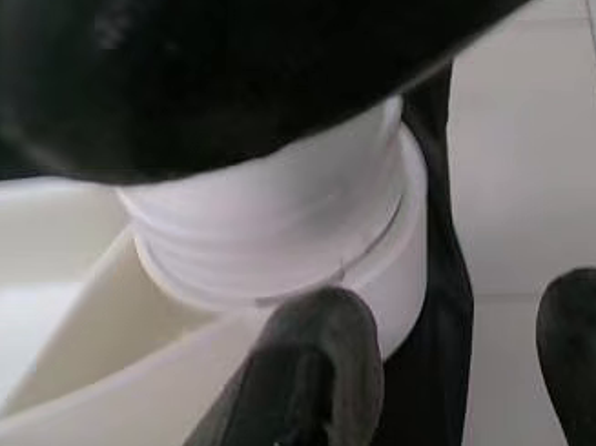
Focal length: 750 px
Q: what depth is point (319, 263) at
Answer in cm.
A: 16.6 centimetres.
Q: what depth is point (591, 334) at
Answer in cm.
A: 8.0 centimetres.
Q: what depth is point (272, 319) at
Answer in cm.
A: 8.9 centimetres.
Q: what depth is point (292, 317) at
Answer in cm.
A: 8.7 centimetres.
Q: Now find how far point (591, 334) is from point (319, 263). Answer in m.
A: 0.090 metres.
